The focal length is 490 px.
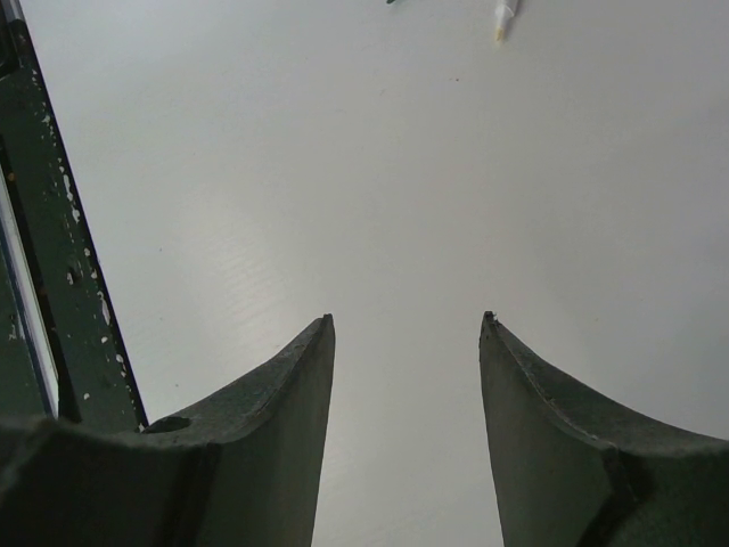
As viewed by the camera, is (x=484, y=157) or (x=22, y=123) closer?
(x=484, y=157)

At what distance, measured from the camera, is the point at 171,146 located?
361 millimetres

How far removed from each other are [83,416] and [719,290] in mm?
405

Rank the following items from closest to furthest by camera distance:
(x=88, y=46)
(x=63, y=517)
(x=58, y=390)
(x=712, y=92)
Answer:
(x=63, y=517) < (x=712, y=92) < (x=58, y=390) < (x=88, y=46)

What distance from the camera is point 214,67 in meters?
0.36

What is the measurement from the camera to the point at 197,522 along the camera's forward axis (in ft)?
0.20

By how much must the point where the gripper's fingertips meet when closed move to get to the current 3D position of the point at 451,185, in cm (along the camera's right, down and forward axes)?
(4.2, -7.3, 15.8)

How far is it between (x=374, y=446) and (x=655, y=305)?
0.18 m

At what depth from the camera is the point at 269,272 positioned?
1.077 ft

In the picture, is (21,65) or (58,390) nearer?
(58,390)

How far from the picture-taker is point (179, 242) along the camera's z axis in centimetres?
34.8

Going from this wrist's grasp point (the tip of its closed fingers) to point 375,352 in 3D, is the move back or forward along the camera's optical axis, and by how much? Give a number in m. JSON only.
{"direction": "forward", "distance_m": 0.154}

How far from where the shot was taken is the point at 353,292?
1.024 feet

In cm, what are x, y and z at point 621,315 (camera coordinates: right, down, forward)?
(14.9, 2.4, 27.0)

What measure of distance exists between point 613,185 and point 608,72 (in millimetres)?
73

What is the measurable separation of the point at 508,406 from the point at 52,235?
37.5 cm

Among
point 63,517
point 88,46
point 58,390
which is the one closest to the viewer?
point 63,517

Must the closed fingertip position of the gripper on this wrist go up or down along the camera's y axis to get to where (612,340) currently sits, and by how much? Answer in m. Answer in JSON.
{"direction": "down", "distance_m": 0.021}

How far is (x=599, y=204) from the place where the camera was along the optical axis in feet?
0.92

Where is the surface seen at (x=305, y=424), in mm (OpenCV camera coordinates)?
(-12, 32, 105)

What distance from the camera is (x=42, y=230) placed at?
375 millimetres

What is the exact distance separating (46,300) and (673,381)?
412 millimetres

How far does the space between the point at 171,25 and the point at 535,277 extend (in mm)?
321

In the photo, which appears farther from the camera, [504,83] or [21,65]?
[21,65]

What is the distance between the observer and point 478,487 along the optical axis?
27.7cm

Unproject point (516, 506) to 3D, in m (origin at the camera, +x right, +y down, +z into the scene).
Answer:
(0.030, 0.046, 0.094)

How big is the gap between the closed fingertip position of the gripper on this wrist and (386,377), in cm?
15.7
